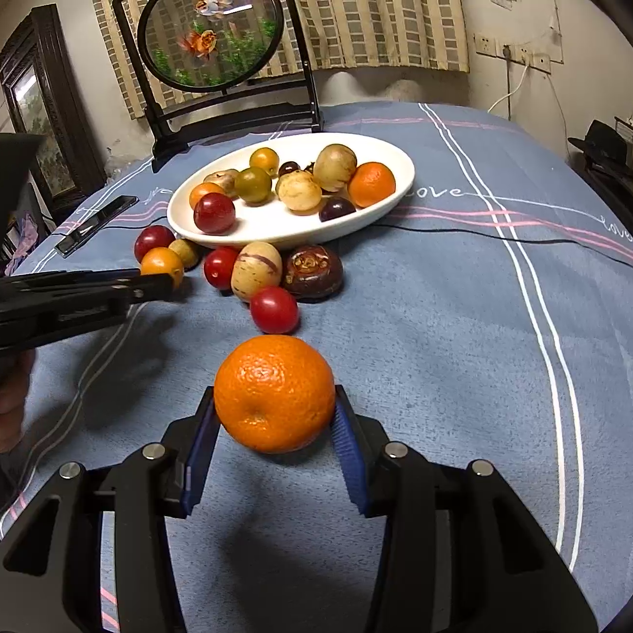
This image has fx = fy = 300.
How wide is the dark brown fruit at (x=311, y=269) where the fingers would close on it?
3.8 cm

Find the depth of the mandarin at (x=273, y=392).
9.4 cm

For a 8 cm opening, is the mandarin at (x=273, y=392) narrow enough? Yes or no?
Yes

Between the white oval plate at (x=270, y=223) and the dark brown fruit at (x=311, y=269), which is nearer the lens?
The dark brown fruit

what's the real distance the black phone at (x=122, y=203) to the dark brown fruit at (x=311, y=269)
39.9 cm

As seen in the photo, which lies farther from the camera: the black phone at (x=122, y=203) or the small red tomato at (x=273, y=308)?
The black phone

